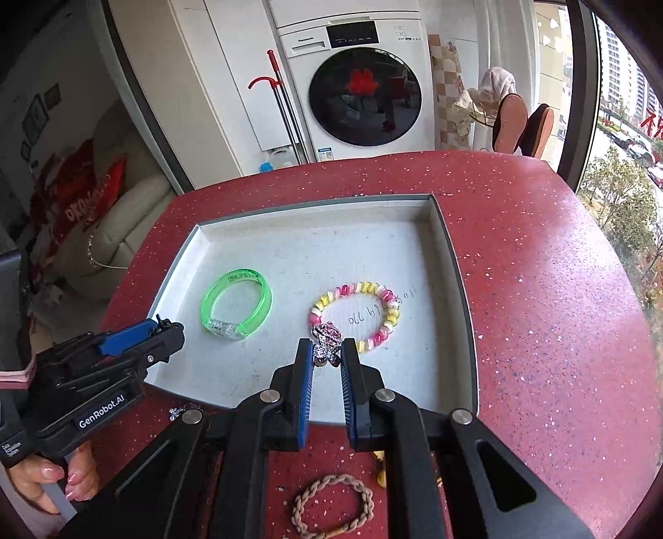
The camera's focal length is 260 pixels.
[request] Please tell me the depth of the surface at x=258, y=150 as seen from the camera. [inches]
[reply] 45.4 in from the camera.
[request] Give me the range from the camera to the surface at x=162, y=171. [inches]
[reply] It's about 38.1 in away.
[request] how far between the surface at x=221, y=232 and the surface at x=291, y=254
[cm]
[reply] Around 11.1 cm.
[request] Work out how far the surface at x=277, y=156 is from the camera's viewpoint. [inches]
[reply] Roughly 47.2 in from the viewpoint.
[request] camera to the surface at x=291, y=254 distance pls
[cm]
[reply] Maybe 26.9 cm.
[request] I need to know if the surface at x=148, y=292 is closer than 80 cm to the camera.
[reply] yes
